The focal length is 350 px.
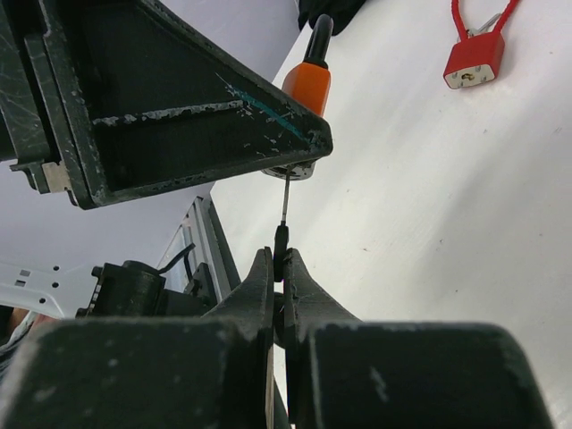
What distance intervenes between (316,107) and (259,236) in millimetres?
315

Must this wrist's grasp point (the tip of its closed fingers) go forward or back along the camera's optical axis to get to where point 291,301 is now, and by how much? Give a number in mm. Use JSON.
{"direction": "back", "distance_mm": 61}

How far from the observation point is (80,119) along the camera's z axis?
9.5 cm

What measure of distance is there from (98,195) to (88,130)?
18 millimetres

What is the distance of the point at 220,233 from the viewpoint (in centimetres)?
56.3

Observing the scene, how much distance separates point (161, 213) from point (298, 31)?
1.450ft

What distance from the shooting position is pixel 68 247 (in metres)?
0.692

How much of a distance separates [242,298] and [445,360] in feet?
0.212

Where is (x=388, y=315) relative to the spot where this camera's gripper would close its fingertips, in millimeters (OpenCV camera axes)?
(74, 54, 96)

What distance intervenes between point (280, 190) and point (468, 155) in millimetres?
241

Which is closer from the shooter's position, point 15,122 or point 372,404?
point 372,404

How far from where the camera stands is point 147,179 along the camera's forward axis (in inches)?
4.37

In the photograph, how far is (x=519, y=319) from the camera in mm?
180

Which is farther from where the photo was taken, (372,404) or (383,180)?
(383,180)

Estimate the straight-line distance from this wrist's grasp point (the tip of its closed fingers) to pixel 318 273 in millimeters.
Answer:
181

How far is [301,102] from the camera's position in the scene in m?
0.136

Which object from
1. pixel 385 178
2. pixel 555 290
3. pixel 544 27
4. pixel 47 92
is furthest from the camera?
pixel 385 178

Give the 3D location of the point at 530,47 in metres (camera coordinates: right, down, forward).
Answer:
(0.163, -0.112, 0.230)

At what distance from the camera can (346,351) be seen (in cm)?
3.3

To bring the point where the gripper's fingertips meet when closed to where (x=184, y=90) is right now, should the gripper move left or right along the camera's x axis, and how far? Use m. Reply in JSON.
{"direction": "left", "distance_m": 0.031}

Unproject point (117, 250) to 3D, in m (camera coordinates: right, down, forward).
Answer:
(-0.353, 0.074, 0.728)

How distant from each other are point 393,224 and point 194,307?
28.5 cm

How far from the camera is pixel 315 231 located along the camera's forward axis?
1.151ft

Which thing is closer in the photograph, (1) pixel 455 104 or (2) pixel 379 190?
(1) pixel 455 104

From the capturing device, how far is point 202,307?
45.0cm

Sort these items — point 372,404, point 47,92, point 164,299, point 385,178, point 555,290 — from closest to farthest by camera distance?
1. point 372,404
2. point 47,92
3. point 555,290
4. point 385,178
5. point 164,299

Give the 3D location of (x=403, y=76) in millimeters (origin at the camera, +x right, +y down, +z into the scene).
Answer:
(110, -131, 325)
